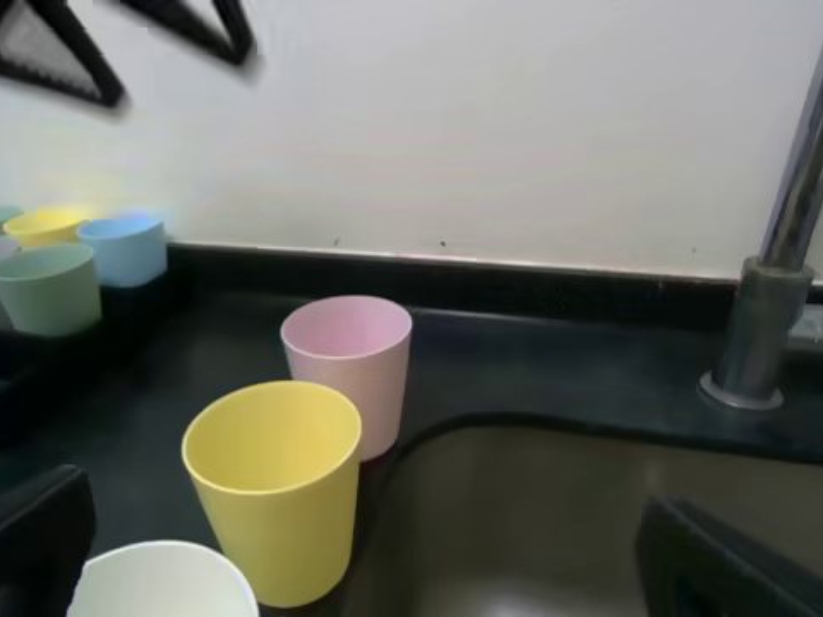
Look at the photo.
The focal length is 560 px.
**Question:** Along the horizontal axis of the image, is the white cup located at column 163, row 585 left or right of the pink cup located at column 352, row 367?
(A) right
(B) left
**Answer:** B

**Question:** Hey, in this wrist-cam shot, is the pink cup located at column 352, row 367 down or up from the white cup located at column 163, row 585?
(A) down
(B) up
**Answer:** B

